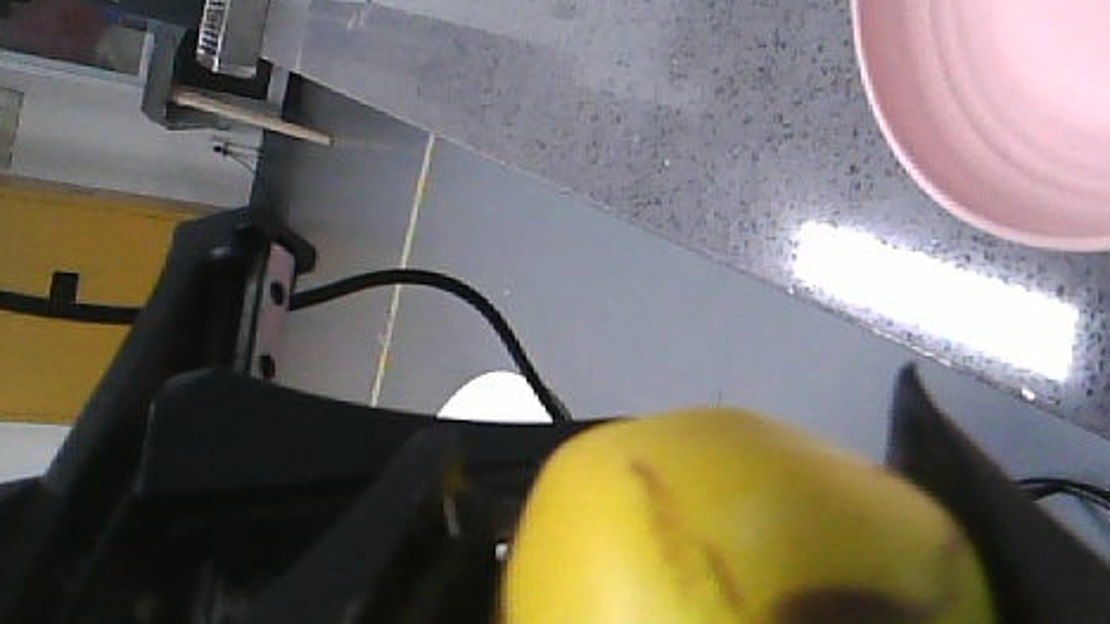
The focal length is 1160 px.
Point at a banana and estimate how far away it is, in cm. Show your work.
Pixel: (741, 608)
Opposite edges: (501, 597), (990, 597)
Apparent span = 990 - 501 = 489 px
Actual span ≈ 3.4 cm
Distance = focal length · actual span / apparent span = 1160 · 3.4 / 489 = 8.1 cm
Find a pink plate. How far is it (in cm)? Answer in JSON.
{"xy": [1087, 81], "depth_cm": 30.5}
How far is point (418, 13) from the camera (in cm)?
90.9
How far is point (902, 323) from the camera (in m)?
0.355
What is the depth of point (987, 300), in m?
0.325
